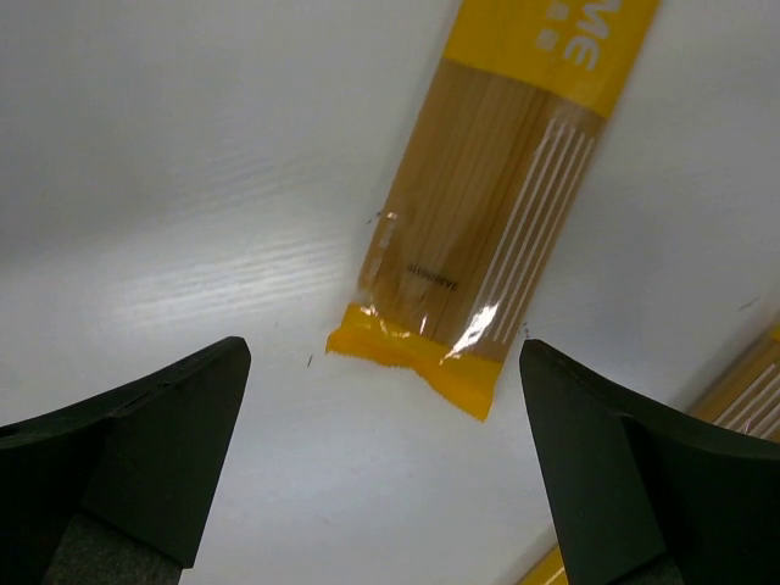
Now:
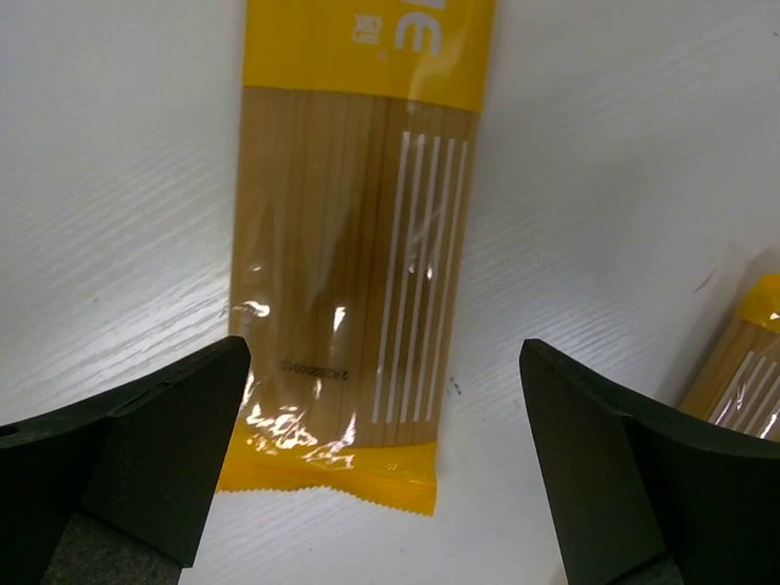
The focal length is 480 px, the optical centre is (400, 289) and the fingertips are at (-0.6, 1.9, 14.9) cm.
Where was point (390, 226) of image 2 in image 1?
[521, 184]
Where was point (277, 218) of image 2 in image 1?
[440, 156]
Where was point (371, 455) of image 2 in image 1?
[452, 356]
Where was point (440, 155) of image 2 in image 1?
[572, 142]
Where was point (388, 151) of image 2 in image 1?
[535, 131]
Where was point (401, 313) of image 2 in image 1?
[509, 252]
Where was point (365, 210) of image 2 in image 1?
[507, 167]
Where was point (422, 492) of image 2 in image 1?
[480, 402]
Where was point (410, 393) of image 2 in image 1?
[496, 317]
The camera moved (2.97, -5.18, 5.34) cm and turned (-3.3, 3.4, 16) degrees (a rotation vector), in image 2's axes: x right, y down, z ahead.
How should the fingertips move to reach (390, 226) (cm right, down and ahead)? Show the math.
In image 1: (521, 184)
Lens distortion: small
Corrected for the turn = (521, 184) rotated by (3.3, -3.4, -16) degrees = (456, 131)
Shift in y = 131 − 226 = -95 px
Pixels from centre = 131 − 289 = -158 px
Depth = (focal length × move down − pixels from centre × move ahead) ÷ shift = (480 × (-5.18) − (-158) × 5.34) ÷ (-95) = (-2486.4 − (-843.72)) ÷ (-95) = -1642.68 ÷ (-95) = 17.3 cm
Right of the camera = (x − centre x) × depth ÷ focal length = (390 − 400) × 17.3 ÷ 480 = -0.4 cm
Down from the camera = (y − centre y) × depth ÷ focal length = (226 − 289) × 17.3 ÷ 480 = -2.3 cm
From the fingertips = (right, down, depth) − fingertips = (-0.4, -2.3, 17.3) − (-0.6, 1.9, 14.9) = (0.2, -4.2, 2.4) cm
Between the fingers? no
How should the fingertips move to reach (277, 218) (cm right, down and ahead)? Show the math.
In image 1: (440, 156)
Lens distortion: small
Corrected for the turn = (440, 156) rotated by (3.3, -3.4, -16) degrees = (370, 124)
Shift in y = 124 − 218 = -94 px
Pixels from centre = 124 − 289 = -165 px
Depth = (focal length × move down − pixels from centre × move ahead) ÷ shift = (480 × (-5.18) − (-165) × 5.34) ÷ (-94) = (-2486.4 − (-881.1)) ÷ (-94) = -1605.3 ÷ (-94) = 17.1 cm
Right of the camera = (x − centre x) × depth ÷ focal length = (277 − 400) × 17.1 ÷ 480 = -4.4 cm
Down from the camera = (y − centre y) × depth ÷ focal length = (218 − 289) × 17.1 ÷ 480 = -2.5 cm
From the fingertips = (right, down, depth) − fingertips = (-4.4, -2.5, 17.1) − (-0.6, 1.9, 14.9) = (-3.8, -4.4, 2.2) cm
Between the fingers? no
